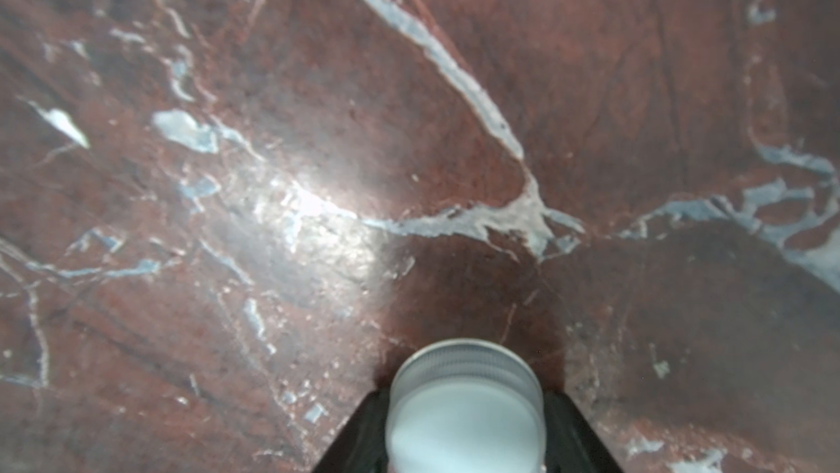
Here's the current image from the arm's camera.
Work out how far the gripper fingertips are from the cap at (466, 438). Report lengths in meters.
0.012
